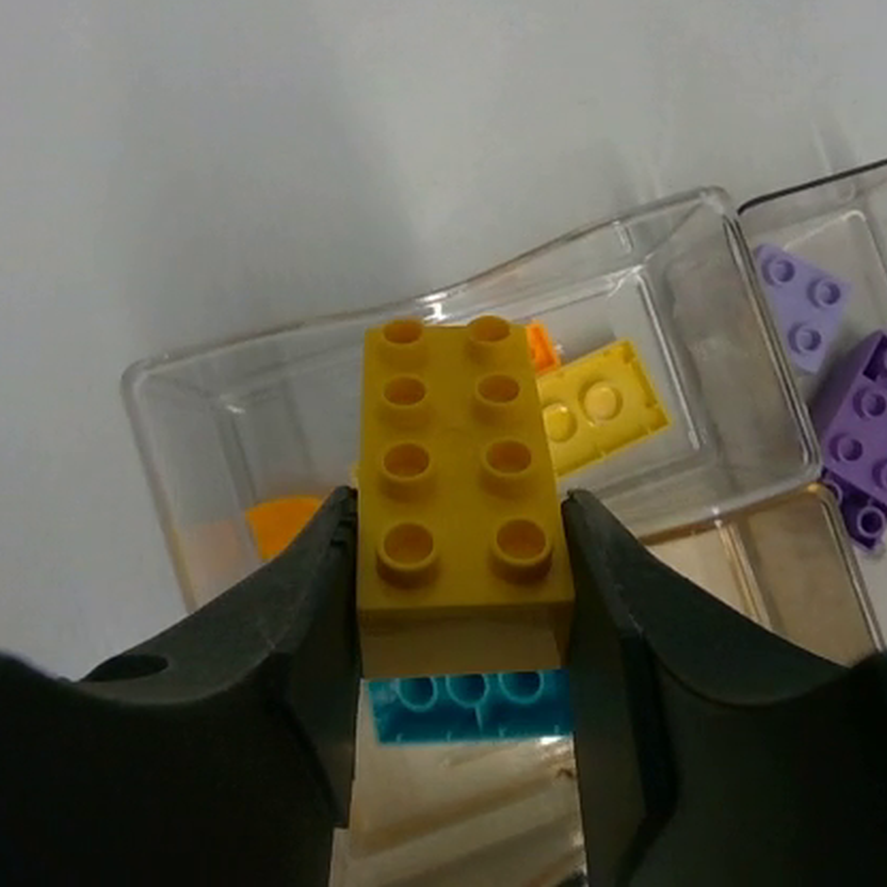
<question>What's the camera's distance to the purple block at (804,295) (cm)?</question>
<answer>25.9</answer>
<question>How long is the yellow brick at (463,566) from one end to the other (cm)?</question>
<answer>6.1</answer>
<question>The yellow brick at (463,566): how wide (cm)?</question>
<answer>3.1</answer>
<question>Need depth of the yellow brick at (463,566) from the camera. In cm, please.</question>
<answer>12.3</answer>
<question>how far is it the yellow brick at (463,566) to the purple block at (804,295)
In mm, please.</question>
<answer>179</answer>
